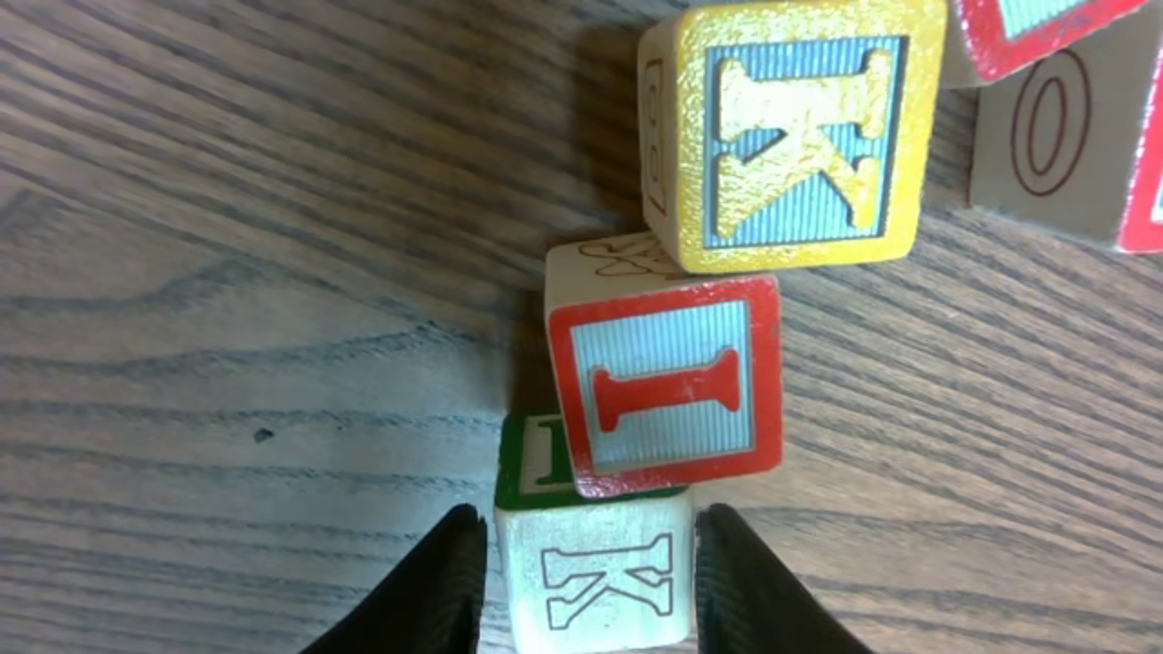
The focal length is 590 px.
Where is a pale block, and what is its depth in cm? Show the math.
Pixel: (595, 553)
Edge pixels: (500, 534), (691, 534)
Apparent size = 691 - 500 = 191 px
Actual size: about 2.8 cm
Distance = focal length * actual size / apparent size = 590 * 2.8 / 191 = 8.6 cm
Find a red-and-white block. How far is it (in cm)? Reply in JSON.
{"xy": [664, 335], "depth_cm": 7.6}
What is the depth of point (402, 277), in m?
0.102
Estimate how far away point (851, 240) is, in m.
0.072
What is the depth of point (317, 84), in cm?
9.0
